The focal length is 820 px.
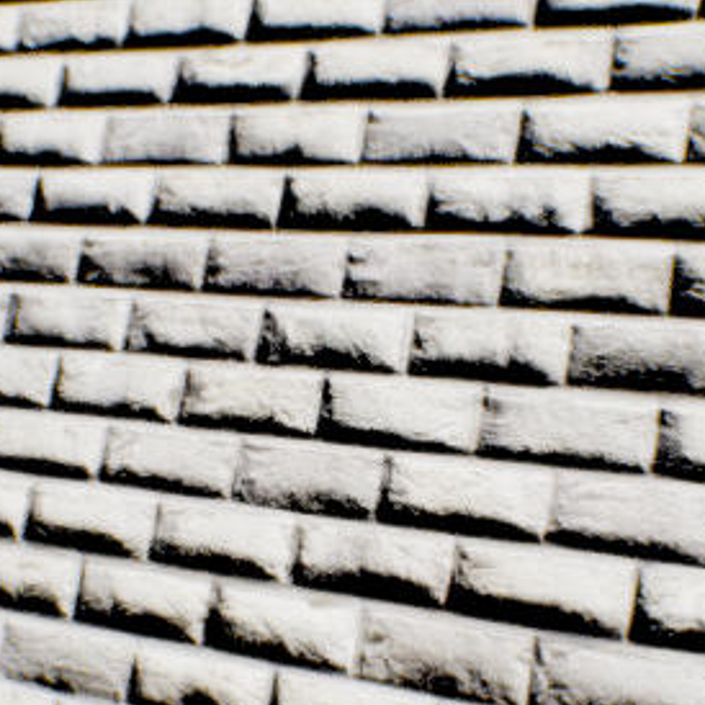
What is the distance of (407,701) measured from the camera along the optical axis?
1153 millimetres

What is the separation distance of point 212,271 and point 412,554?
0.60 m

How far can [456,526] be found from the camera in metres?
1.21

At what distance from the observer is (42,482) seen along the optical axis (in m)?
1.44

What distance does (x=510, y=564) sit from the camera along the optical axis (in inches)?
46.0

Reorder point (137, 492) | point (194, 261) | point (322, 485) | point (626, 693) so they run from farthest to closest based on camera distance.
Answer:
point (194, 261) > point (137, 492) > point (322, 485) > point (626, 693)

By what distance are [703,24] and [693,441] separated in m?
0.64

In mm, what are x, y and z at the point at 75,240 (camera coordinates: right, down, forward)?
(-512, -196, 1563)

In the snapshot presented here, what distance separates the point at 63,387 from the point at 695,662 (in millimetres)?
1123

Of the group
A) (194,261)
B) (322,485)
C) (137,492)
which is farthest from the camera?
(194,261)

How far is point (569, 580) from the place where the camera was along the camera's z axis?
1139 mm

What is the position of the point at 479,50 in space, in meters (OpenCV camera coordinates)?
(0.21, -0.48, 1.42)

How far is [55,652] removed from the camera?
1.34 m

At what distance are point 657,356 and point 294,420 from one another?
56cm

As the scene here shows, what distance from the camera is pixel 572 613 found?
112 cm

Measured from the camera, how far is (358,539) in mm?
1245

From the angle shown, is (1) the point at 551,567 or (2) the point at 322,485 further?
(2) the point at 322,485

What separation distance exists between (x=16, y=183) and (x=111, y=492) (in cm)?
66

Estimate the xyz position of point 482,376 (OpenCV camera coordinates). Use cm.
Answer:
(20, 4, 126)

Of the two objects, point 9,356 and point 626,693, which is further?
point 9,356

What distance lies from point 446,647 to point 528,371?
43 centimetres

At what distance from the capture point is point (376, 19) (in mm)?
1501

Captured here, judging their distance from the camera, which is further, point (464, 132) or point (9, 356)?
point (9, 356)
